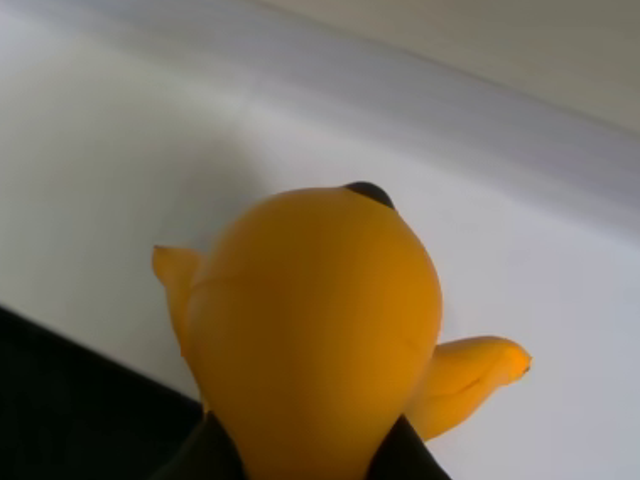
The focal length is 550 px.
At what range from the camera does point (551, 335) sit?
0.715 feet

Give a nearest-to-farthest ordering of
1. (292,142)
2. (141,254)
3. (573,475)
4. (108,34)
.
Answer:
1. (573,475)
2. (141,254)
3. (292,142)
4. (108,34)

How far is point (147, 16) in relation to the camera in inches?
10.91

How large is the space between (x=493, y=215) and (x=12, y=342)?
0.204 metres

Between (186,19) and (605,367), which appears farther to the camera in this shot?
(186,19)

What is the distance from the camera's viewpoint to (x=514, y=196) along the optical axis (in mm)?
244

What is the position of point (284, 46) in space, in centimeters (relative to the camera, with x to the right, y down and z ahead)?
(-1.8, -9.8, 27.4)

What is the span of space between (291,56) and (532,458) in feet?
0.667

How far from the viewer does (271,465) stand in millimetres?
74

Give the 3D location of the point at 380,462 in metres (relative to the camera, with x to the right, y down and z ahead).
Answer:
(0.008, 0.028, 0.071)

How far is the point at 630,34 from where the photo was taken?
224mm

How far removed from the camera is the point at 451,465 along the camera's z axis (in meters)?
0.195

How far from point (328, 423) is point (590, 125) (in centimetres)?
24.1

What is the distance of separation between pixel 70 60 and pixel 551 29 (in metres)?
0.223

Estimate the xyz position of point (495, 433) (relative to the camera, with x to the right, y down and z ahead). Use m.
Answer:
(0.062, 0.068, 0.200)

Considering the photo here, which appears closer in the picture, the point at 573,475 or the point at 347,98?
the point at 573,475

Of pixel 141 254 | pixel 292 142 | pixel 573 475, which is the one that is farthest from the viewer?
pixel 292 142

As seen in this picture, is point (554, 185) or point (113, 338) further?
point (554, 185)

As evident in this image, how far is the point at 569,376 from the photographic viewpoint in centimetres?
21.1

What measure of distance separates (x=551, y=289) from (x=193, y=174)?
0.511 ft

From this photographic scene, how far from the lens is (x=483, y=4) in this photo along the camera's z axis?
23.7cm

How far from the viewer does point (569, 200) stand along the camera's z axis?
246mm

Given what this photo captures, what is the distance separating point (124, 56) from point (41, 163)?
2.76 inches
